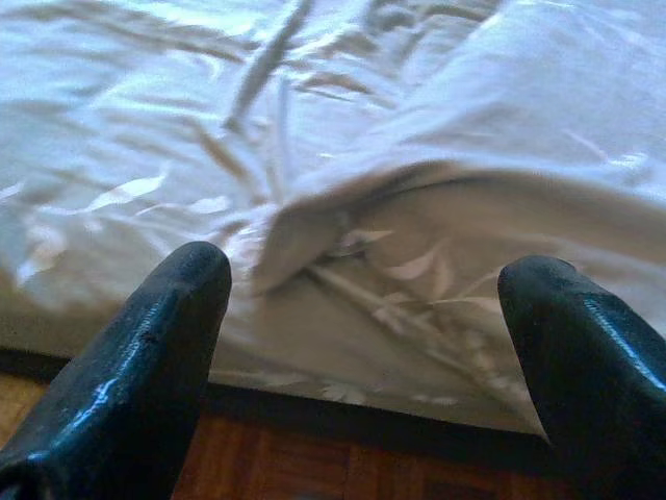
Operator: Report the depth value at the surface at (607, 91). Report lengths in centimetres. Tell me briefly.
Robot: Roughly 32 centimetres from the viewpoint.
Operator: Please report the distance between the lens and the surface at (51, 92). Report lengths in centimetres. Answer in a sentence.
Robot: That's 37 centimetres.
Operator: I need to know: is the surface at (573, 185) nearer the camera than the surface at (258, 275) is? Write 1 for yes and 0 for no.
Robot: 1
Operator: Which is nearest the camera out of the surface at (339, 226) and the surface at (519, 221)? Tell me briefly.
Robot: The surface at (519, 221), I think.
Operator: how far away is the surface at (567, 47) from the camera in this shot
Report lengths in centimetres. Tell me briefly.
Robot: 35 centimetres, roughly.
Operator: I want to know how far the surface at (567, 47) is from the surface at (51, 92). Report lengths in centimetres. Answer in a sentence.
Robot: I get 45 centimetres.
